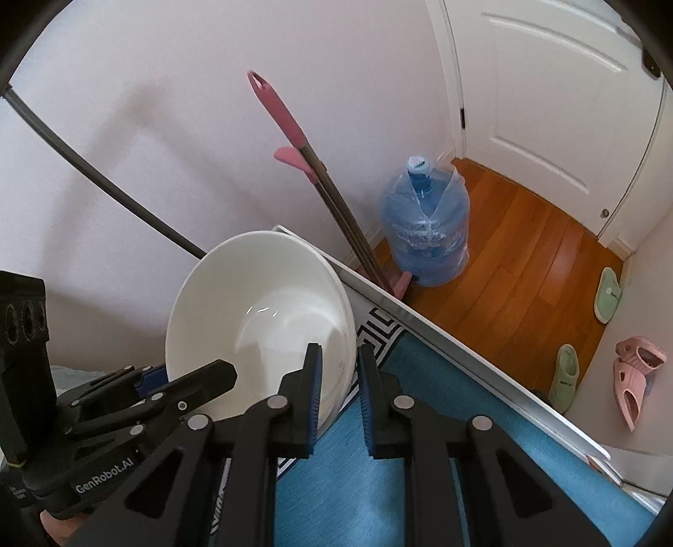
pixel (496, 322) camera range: 0.759 m
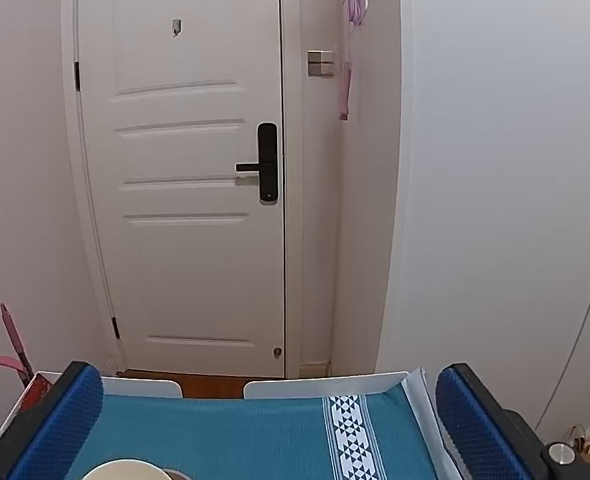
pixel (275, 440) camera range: 0.526 m
